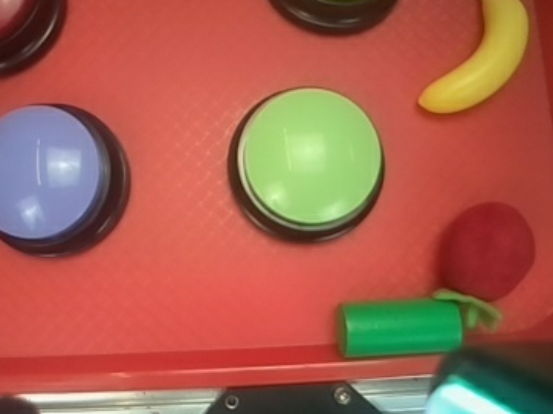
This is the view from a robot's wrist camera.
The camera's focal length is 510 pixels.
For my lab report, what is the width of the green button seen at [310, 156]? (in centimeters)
7.4 centimeters or so.

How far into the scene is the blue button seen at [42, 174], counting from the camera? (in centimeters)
Its depth is about 25.6 centimeters.

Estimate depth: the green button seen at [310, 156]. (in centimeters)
25.6 centimeters from the camera.

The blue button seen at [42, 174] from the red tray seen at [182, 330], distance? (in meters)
It's about 0.113 meters.

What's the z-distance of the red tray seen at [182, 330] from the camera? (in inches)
Close to 11.3 inches.

